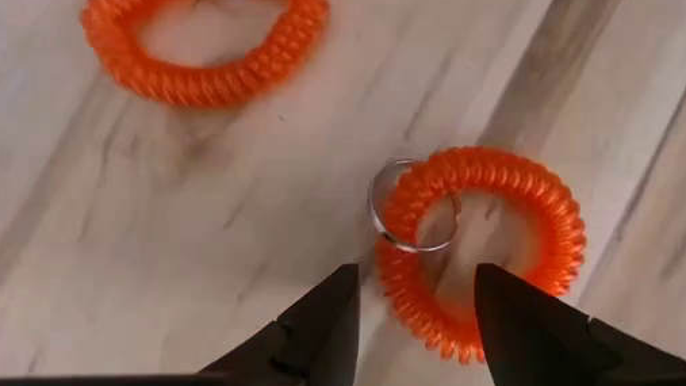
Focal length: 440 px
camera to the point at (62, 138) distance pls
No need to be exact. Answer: ~12 cm
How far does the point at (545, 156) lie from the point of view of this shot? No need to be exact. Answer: ~12 cm
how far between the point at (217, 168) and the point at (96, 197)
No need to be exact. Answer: ~3 cm
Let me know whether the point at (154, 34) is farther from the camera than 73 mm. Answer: yes
